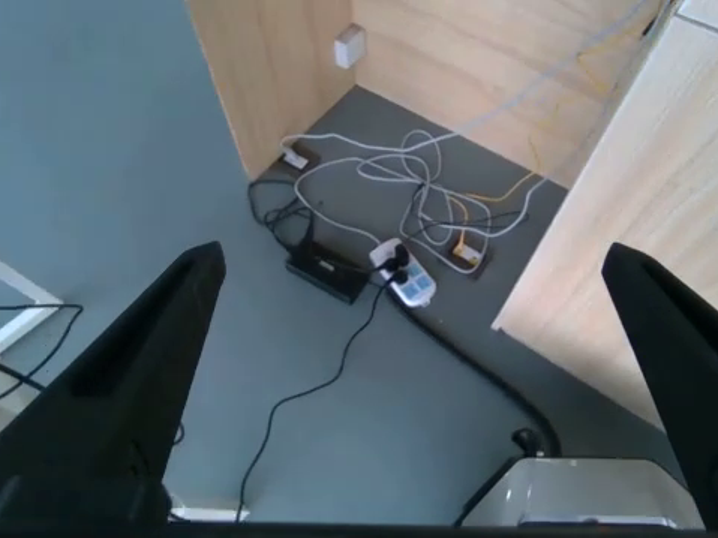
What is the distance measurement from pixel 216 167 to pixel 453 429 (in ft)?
2.79

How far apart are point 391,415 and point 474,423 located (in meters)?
0.17

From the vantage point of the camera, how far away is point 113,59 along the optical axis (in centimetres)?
149.0

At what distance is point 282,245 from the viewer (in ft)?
3.90

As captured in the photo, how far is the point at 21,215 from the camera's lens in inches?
49.09

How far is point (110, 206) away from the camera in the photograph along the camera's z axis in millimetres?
1256

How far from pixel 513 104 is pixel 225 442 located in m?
0.96

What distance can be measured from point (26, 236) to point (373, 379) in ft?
2.89

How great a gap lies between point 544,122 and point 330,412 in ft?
2.60

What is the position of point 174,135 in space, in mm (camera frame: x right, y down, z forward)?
(-478, -348, 1353)

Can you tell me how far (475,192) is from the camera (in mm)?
1228

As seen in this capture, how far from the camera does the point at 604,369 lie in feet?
3.05

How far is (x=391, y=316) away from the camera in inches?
43.52

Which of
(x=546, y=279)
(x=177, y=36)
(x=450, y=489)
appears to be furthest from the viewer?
(x=177, y=36)

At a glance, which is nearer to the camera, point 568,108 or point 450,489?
point 450,489

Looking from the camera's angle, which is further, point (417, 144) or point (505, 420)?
point (417, 144)

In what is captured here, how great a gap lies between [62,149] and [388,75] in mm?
861

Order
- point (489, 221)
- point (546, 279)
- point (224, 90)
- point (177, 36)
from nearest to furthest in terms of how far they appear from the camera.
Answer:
point (546, 279), point (224, 90), point (489, 221), point (177, 36)

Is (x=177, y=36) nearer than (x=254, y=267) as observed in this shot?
No

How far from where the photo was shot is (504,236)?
1179 millimetres

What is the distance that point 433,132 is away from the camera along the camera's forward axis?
4.322ft

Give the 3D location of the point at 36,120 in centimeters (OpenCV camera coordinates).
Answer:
(-84.9, -39.2, 138.7)

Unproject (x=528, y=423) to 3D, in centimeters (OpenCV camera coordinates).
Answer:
(34.2, 31.0, 99.4)
